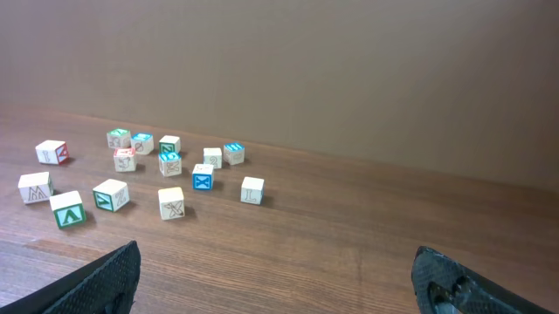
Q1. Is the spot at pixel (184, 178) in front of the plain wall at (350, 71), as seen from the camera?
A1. Yes.

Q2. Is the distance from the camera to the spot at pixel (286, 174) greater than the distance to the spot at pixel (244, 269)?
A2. Yes.

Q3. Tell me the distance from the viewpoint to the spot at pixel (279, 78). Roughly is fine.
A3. Looking through the camera, the spot at pixel (279, 78) is about 582 mm away.

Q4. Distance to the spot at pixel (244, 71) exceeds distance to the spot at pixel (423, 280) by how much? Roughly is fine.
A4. The distance from the camera to the spot at pixel (244, 71) exceeds that to the spot at pixel (423, 280) by 499 mm.

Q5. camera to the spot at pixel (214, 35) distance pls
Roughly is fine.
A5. Along the camera's viewing axis, the spot at pixel (214, 35) is 565 mm out.

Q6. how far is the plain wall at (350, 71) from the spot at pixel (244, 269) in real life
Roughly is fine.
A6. Measured in 3D, the distance from the spot at pixel (244, 269) to the plain wall at (350, 71) is 421 mm.

